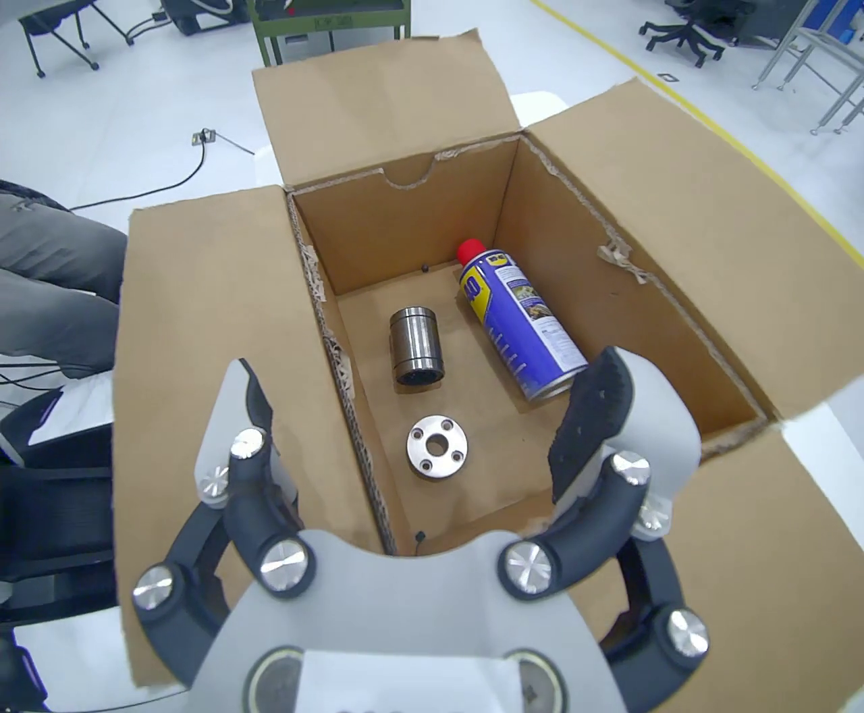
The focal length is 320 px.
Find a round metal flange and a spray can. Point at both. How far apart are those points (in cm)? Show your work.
Round metal flange: pixel (436, 439), depth ≈ 32.1 cm
Spray can: pixel (535, 348), depth ≈ 28.8 cm
Gap across the image ≈ 12.6 cm
Depth gap = 32.1 − 28.8 = 3.3 cm
Straight-line distance = √(gap across the image² + depth gap²) = √(12.6² + 3.3²) = 13.0 cm
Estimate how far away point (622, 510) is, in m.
0.062
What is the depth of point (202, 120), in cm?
159.8
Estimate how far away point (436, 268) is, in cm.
41.5
